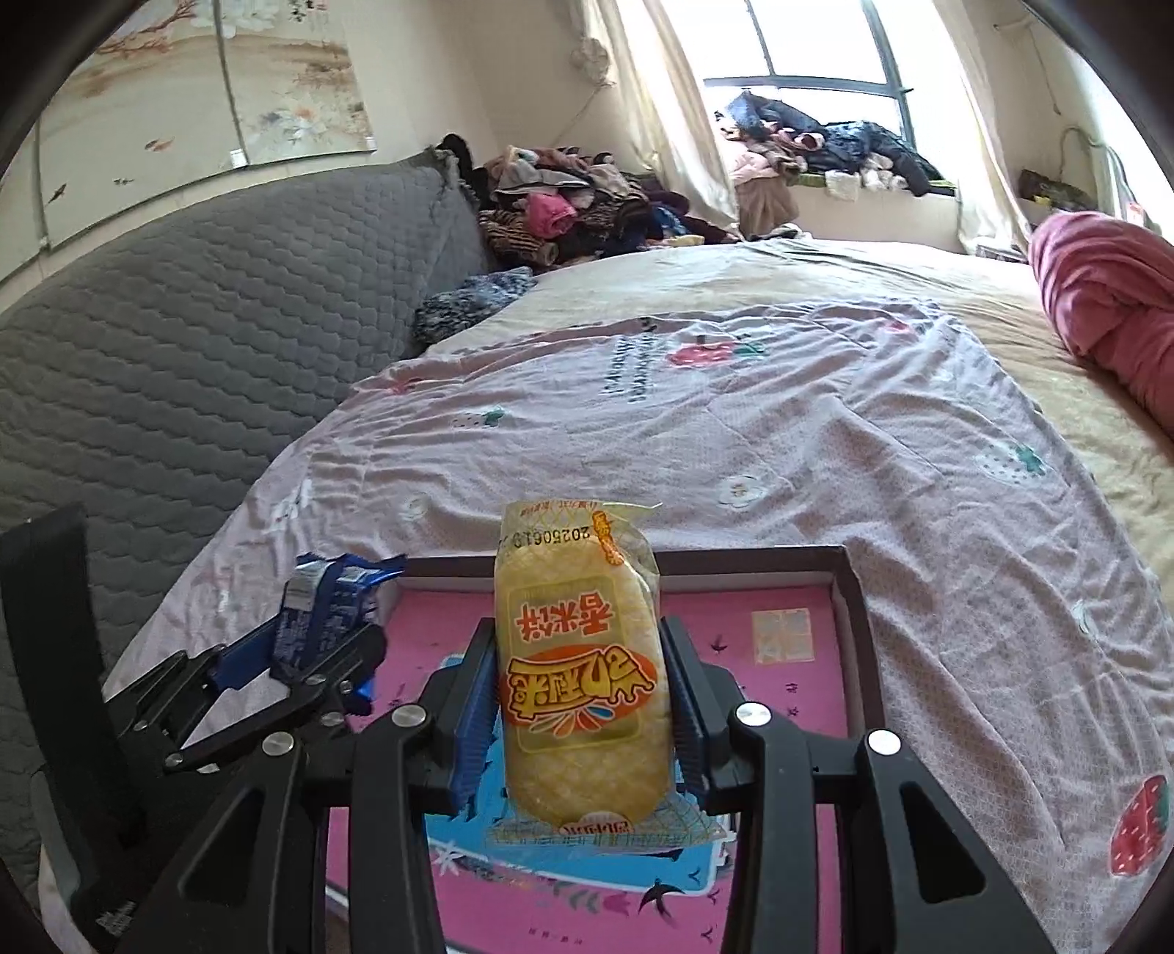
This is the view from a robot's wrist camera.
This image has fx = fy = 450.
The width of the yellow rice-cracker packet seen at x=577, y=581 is 38mm.
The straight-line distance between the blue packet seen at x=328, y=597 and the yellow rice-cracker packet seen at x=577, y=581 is 125mm.
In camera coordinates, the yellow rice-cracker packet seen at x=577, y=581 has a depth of 110mm.
